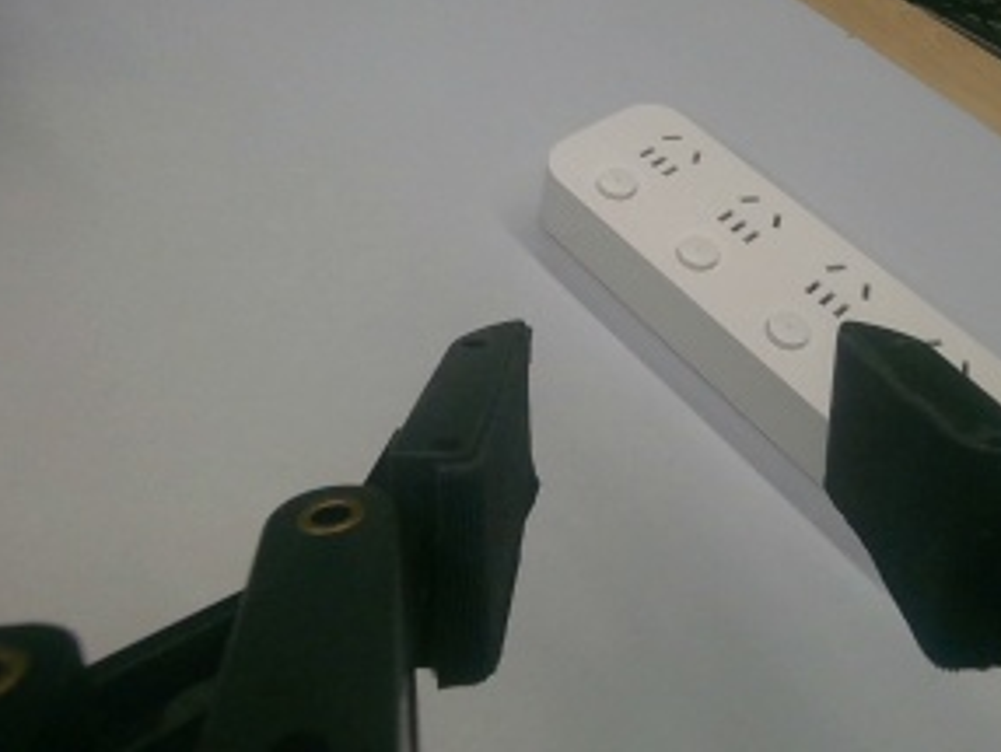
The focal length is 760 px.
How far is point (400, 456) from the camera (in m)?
0.072
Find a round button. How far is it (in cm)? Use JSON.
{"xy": [785, 327], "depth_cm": 25.1}
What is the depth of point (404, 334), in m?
0.270
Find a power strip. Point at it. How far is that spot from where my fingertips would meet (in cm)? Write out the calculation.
Where the fingertips would meet: at (657, 376), depth ≈ 11.2 cm
Power strip: at (740, 278), depth ≈ 26.3 cm
Forward = object depth − fingertip depth = 26.3 − 11.2 = 15.1 cm
Right of the fingertips ≈ 4.0 cm
Down from the fingertips ≈ -2.5 cm
Distance = √(forward² + right² + down²) = √(15.1² + 4.0² + (-2.5)²) = 15.8 cm
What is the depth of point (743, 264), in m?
0.267
